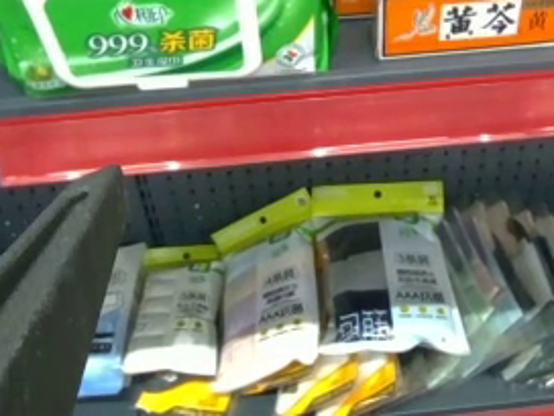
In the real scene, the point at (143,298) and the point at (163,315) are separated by 3.8 cm, point to point.
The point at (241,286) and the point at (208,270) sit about 6.1 cm from each other.
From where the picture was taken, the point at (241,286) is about 76.3 cm away.
